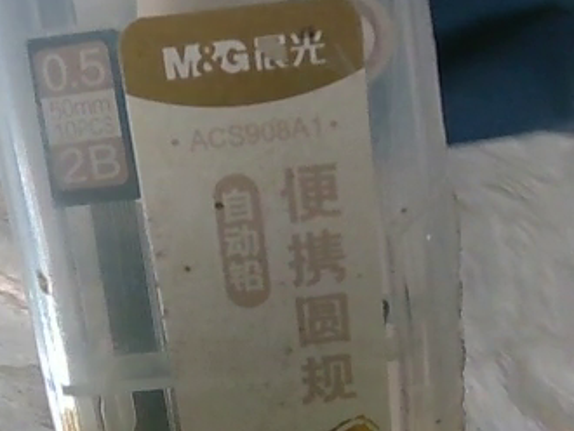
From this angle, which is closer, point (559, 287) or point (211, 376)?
point (211, 376)

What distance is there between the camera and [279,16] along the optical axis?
0.208 ft

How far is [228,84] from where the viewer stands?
0.211 feet

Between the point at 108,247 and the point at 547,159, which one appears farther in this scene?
the point at 547,159

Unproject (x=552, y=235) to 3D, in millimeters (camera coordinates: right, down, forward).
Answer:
(98, 7, 254)

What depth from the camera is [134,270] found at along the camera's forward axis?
70mm

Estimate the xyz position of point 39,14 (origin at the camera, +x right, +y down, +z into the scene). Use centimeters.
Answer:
(-2.5, -2.0, 6.7)

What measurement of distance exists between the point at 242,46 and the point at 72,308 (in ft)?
0.108

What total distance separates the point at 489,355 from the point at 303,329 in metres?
0.212

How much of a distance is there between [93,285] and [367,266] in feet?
0.095

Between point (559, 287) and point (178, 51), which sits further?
point (559, 287)

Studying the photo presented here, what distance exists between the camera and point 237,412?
0.071 meters

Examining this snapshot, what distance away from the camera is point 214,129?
65 millimetres

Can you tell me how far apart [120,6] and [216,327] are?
3.4 cm

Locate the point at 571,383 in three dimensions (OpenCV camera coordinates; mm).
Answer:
(107, 64, 259)

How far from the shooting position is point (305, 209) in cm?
6.7

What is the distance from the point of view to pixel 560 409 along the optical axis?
261mm

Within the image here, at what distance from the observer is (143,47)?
6.4cm

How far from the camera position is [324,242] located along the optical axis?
0.068 metres

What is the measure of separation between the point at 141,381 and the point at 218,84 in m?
0.032
